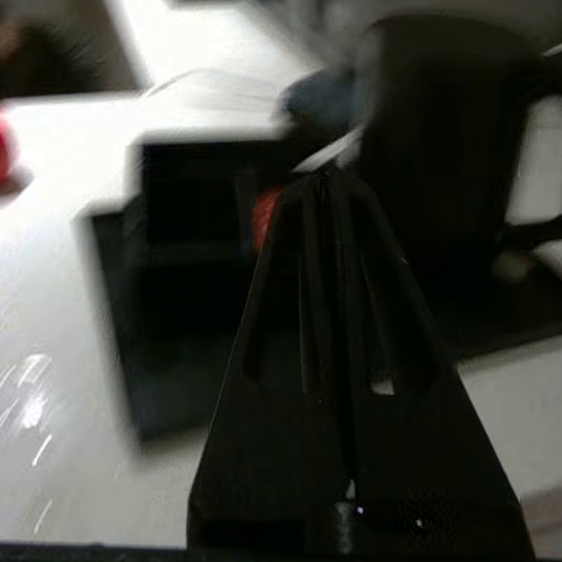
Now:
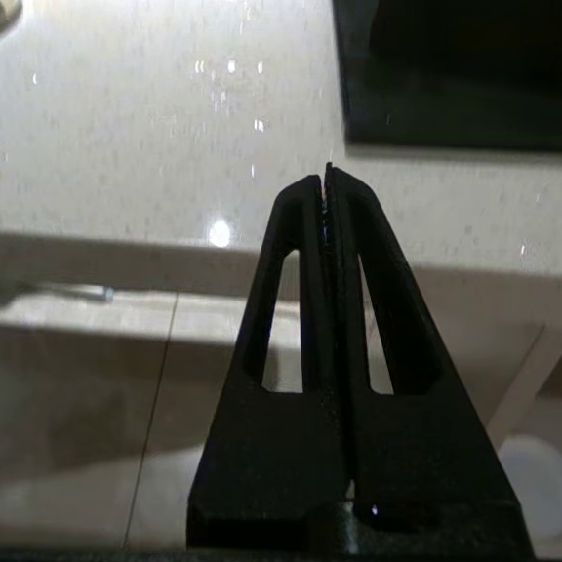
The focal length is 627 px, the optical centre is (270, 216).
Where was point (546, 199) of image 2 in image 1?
hidden
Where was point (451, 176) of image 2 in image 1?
hidden
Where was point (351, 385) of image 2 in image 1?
on the gripper
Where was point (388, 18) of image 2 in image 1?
[150, 290]
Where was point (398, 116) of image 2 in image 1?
[180, 402]
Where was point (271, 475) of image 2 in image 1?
on the gripper
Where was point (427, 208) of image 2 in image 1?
hidden
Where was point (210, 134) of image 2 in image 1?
out of view
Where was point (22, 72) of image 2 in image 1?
out of view
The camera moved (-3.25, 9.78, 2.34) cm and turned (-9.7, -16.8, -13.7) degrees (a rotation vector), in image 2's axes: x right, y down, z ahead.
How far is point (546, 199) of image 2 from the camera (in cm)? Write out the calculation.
Same point in image 1: hidden, so can't triangulate
Estimated depth ~ 31.2 cm
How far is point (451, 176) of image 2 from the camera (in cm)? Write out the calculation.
Same point in image 1: hidden, so can't triangulate
Estimated depth ~ 32.2 cm
